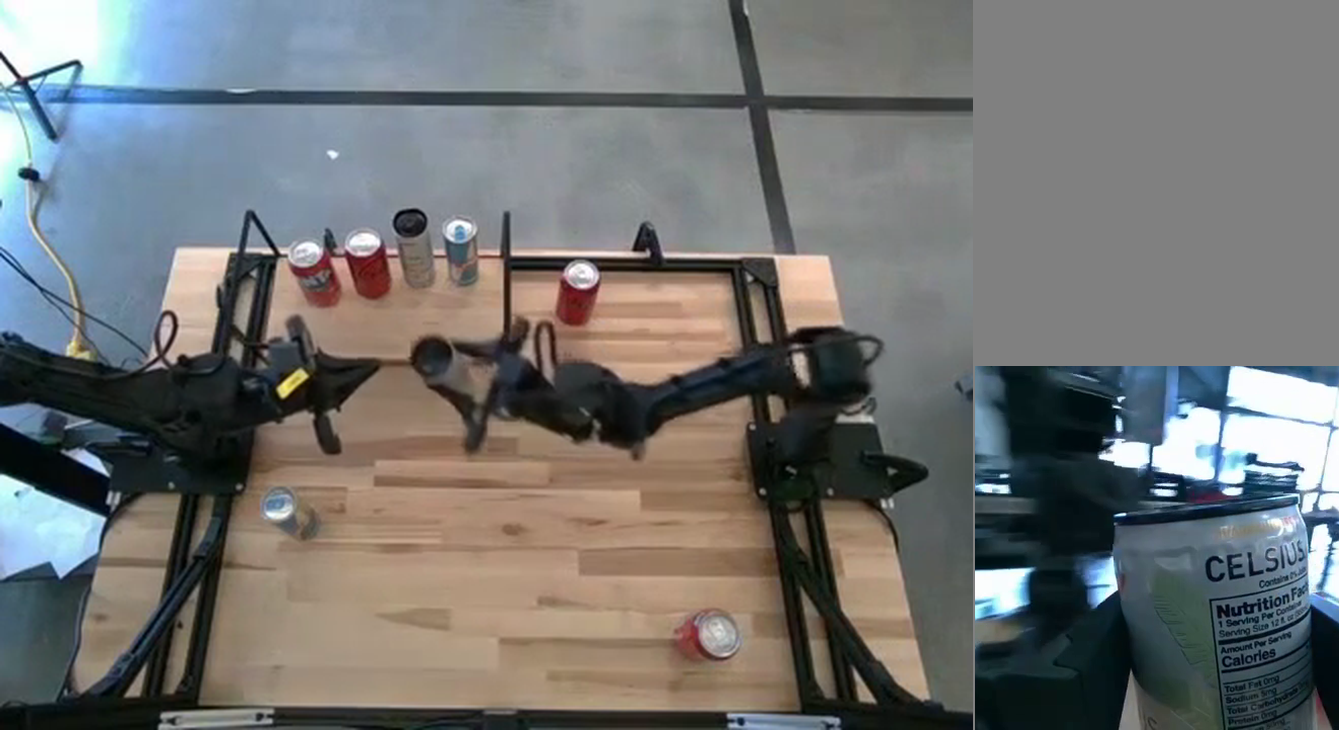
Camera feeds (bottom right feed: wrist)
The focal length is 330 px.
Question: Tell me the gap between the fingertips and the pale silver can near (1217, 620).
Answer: about 1.4 inches

